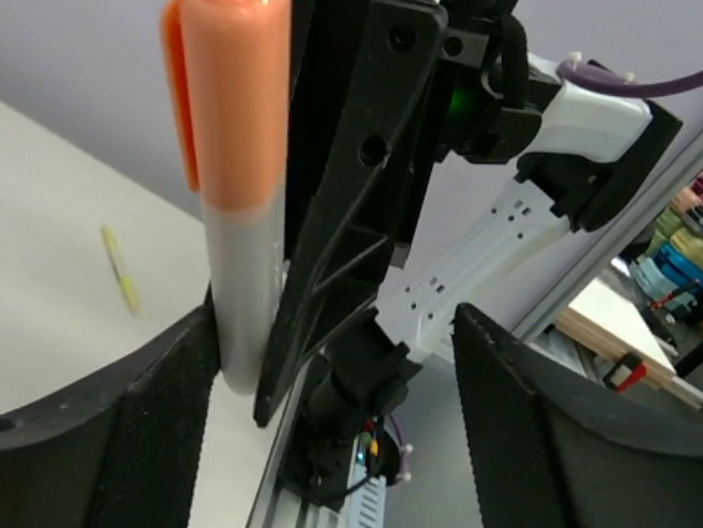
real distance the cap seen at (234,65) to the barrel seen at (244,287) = 6 cm
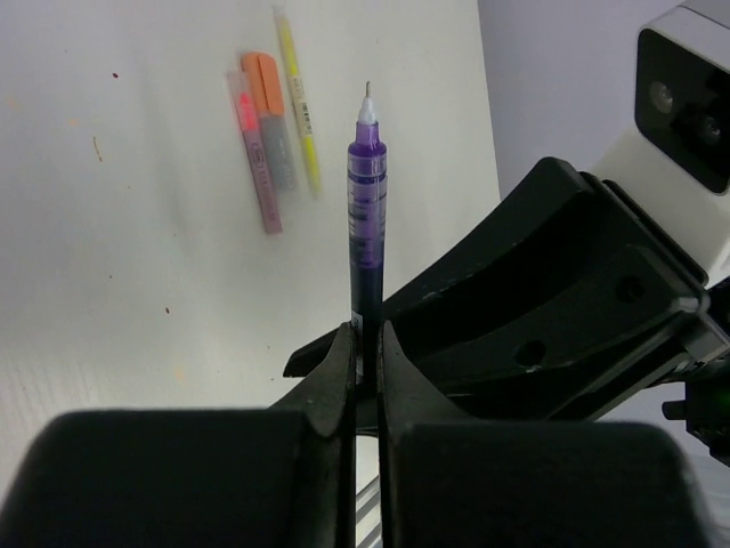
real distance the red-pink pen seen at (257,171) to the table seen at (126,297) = 13 cm
